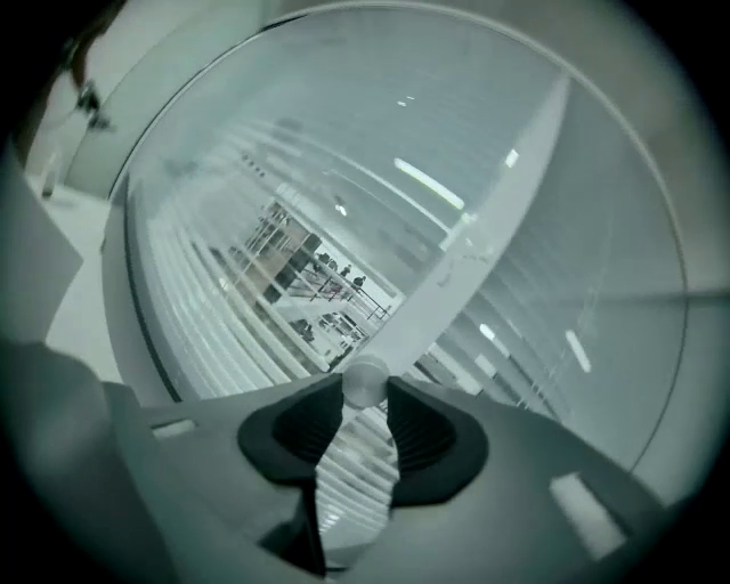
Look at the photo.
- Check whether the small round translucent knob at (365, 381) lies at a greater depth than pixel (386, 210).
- no
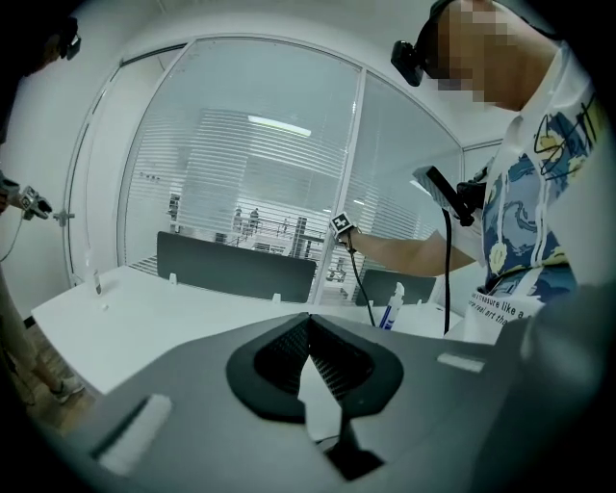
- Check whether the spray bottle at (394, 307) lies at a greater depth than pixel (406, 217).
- no
